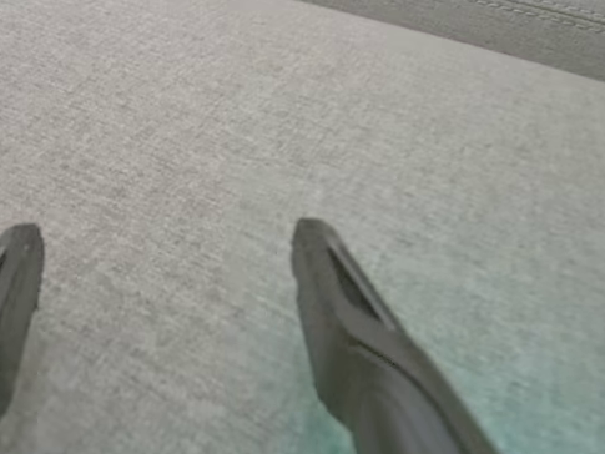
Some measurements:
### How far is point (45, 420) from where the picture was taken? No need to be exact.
About 9 cm

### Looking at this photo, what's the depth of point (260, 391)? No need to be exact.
About 10 cm

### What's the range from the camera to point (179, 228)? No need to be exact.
About 13 cm

